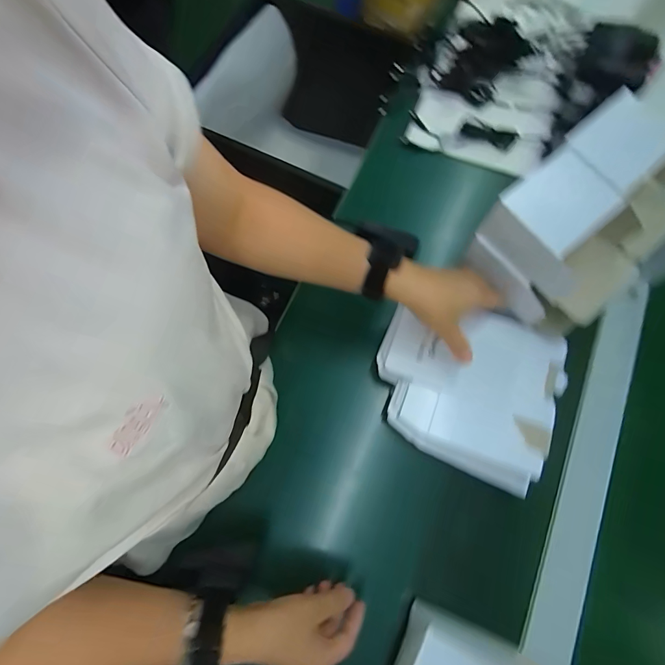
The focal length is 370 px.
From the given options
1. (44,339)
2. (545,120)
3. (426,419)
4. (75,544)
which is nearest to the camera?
(44,339)

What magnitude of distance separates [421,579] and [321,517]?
12.8 cm

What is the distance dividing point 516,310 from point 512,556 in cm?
27.4

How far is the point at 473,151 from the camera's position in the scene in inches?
23.28

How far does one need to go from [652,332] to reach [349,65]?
2.801 feet

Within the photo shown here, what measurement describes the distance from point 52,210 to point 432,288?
0.31 meters

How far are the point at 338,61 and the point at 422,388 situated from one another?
867mm

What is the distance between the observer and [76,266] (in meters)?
0.15

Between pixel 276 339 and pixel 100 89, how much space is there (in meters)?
0.34

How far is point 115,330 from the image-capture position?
17.3cm

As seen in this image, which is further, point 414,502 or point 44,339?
point 414,502

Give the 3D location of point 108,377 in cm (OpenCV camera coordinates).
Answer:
(-10.8, 2.2, 17.8)

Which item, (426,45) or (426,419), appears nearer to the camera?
(426,419)

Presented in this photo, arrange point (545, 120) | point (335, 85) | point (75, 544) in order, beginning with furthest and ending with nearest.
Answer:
point (335, 85) → point (545, 120) → point (75, 544)

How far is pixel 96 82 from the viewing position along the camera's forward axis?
161 millimetres

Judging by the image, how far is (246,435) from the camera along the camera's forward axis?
0.36 m

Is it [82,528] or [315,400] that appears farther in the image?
[315,400]

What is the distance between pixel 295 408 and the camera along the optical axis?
482 millimetres

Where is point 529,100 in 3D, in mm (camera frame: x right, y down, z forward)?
(322, -379, 602)

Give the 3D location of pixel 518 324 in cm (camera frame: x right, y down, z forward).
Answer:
(22.5, -1.0, 44.7)

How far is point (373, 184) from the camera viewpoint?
64.2cm

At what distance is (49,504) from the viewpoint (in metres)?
0.17

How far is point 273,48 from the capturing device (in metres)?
0.81
